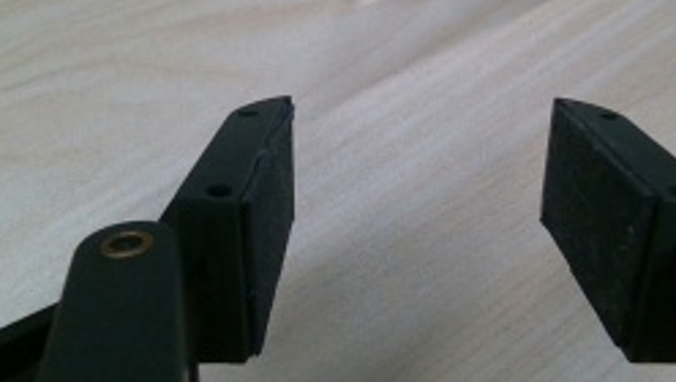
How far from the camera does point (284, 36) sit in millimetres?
149

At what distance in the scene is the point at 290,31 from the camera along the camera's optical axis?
150 mm

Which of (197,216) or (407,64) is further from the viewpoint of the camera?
(407,64)

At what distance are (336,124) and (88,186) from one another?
0.056 metres

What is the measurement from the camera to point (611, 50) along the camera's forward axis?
0.495 ft

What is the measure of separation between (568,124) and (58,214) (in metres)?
0.103

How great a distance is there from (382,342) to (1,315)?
73mm

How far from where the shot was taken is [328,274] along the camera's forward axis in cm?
12.3

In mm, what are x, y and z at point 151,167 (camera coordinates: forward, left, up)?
(132, 41, 5)

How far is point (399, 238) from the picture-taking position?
127 mm

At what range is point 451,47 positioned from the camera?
0.490 ft

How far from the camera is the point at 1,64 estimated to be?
0.143 m

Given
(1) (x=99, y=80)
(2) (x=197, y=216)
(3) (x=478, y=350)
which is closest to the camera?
(2) (x=197, y=216)

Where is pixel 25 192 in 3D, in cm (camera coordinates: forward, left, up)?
(12.9, 6.5, 0.0)

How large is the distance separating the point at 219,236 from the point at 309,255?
56mm

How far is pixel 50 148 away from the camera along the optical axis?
0.438 ft

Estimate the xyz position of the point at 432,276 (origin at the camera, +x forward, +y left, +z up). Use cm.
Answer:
(12.3, -2.0, -1.8)

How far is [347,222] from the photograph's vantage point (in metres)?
0.128

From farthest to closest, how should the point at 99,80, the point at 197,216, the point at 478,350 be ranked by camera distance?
the point at 99,80, the point at 478,350, the point at 197,216

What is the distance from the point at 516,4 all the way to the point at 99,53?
0.359ft

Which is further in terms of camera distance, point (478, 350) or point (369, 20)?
point (369, 20)

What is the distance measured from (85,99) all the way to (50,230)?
3.2cm

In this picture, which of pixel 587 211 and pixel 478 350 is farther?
pixel 478 350
